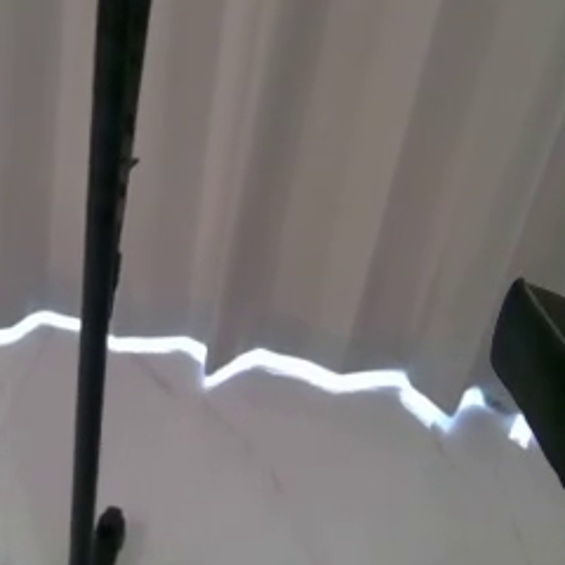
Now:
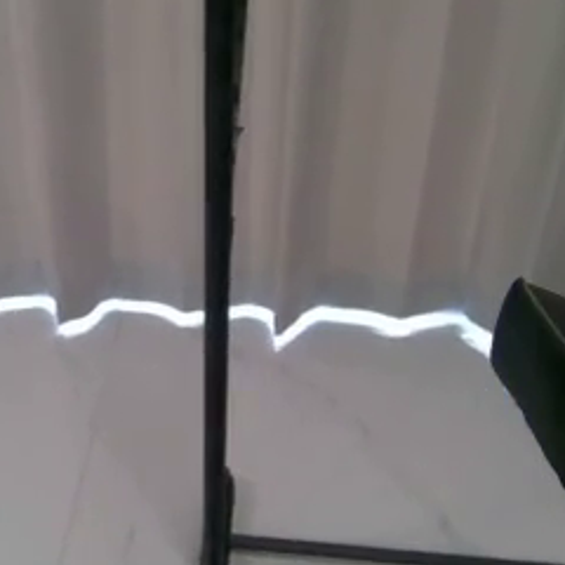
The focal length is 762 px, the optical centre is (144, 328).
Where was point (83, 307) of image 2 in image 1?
[10, 317]
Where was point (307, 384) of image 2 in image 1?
[227, 429]
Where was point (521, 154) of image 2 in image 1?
[479, 218]
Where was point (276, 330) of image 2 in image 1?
[207, 369]
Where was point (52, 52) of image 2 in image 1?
[4, 45]
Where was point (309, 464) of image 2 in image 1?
[210, 517]
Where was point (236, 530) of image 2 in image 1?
out of view
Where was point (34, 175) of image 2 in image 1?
out of view
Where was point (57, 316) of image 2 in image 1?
out of view
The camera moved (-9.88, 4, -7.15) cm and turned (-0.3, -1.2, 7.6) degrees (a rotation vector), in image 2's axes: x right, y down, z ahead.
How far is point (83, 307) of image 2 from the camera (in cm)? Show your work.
Match in image 1: (10, 317)
Lens distortion: small
Without the rotation = (10, 317) rotated by (0.3, 1.2, -7.6) degrees = (26, 330)
Parallax in x = 26 − 83 = -57 px
Pixels from centre = 26 − 144 = -118 px
Depth = (focal length × move right − pixels from centre × move ahead) / parallax = (762 × (-9.88) − (-118) × (-7.15)) / (-57) = (-7528.56 − 843.7) / (-57) = -8372.26 / (-57) = 146.9 cm
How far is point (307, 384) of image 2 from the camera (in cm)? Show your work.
Match in image 1: (227, 429)
Lens distortion: small
Without the rotation = (227, 429) rotated by (0.3, 1.2, -7.6) degrees = (255, 412)
Parallax in x = 255 − 307 = -52 px
Pixels from centre = 255 − 144 = 111 px
Depth = (focal length × move right − pixels from centre × move ahead) / parallax = (762 × (-9.88) − 111 × (-7.15)) / (-52) = (-7528.56 − (-793.65)) / (-52) = -6734.91 / (-52) = 129.5 cm
